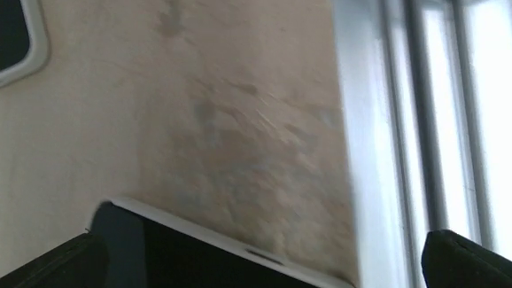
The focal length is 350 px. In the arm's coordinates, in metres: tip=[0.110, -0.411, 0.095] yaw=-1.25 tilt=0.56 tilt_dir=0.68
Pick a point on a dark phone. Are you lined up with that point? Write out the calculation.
Dark phone: at (2, 32)
Going straight down, the gripper lands at: (300, 207)
Gap right in the image ~ -0.175 m
Gap up in the image ~ 0.102 m
Image right, in the arm's axes = (cos(yaw), sin(yaw)) = (cos(-1.25), sin(-1.25)) = (0.315, -0.949)
Image up, in the arm's axes = (-sin(yaw), cos(yaw)) = (0.949, 0.315)
Move = gap right * image right + gap up * image up = -0.175 * (0.315, -0.949) + 0.102 * (0.949, 0.315) = (0.042, 0.198) m
New position = tip + move = (0.110, -0.411) + (0.042, 0.198) = (0.152, -0.213) m
Length of the move = sqrt(0.042**2 + 0.198**2) = 0.202 m
Lined up (within 0.02 m)? 0.202 >= 0.02, so no
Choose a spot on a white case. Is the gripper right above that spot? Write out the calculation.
White case: at (37, 57)
Going straight down, the gripper lands at: (300, 207)
Gap right in the image ~ -0.153 m
Gap up in the image ~ 0.087 m
Image right, in the arm's axes = (cos(yaw), sin(yaw)) = (cos(-1.25), sin(-1.25)) = (0.315, -0.949)
Image up, in the arm's axes = (-sin(yaw), cos(yaw)) = (0.949, 0.315)
Move = gap right * image right + gap up * image up = -0.153 * (0.315, -0.949) + 0.087 * (0.949, 0.315) = (0.034, 0.173) m
New position = tip + move = (0.110, -0.411) + (0.034, 0.173) = (0.144, -0.238) m
Length of the move = sqrt(0.034**2 + 0.173**2) = 0.176 m
Lined up (within 0.02 m)? 0.176 >= 0.02, so no
